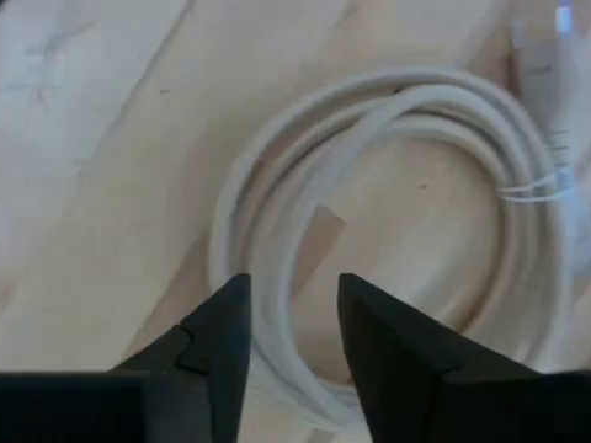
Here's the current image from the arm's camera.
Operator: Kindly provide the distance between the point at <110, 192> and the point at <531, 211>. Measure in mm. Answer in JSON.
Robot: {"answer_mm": 167}
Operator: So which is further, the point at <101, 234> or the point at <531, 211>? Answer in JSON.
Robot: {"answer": "point at <531, 211>"}
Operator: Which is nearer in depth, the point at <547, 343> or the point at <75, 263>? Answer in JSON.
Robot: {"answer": "point at <75, 263>"}
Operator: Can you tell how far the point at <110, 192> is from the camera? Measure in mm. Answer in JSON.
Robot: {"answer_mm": 127}
